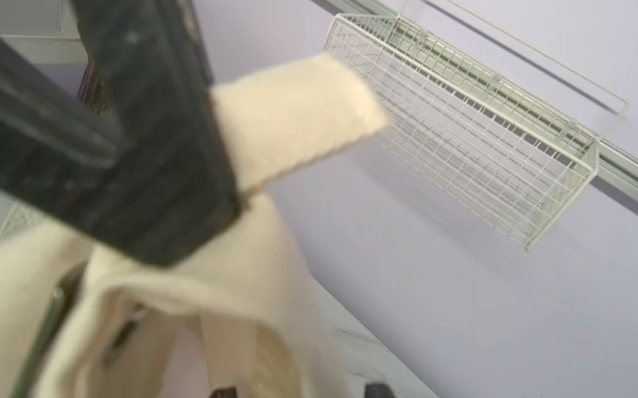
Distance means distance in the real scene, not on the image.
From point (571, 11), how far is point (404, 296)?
407mm

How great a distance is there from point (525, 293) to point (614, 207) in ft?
0.470

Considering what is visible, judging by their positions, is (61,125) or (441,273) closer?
(61,125)

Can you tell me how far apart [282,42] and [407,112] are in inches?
9.17

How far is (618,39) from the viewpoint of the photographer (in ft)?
1.365

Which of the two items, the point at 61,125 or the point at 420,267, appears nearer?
the point at 61,125

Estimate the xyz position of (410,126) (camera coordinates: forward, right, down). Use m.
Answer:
(0.549, 0.121, -0.093)

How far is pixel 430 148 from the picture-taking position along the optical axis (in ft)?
1.784

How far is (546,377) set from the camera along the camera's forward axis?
1.817ft

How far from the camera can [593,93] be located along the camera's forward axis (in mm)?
439

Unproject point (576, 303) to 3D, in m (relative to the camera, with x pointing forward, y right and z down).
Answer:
(0.510, 0.309, 0.116)

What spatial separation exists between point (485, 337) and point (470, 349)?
30 millimetres

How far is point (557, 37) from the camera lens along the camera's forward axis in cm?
44.1

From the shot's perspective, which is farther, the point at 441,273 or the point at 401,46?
the point at 441,273

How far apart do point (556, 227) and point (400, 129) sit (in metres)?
0.218

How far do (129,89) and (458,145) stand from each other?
52.1 cm

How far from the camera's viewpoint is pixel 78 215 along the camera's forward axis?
5.0cm

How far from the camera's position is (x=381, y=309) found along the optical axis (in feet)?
2.182

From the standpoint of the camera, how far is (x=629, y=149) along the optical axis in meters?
0.438

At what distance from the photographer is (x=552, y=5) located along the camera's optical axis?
0.436 metres

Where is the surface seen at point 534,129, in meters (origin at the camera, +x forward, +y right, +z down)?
(0.467, 0.243, -0.075)
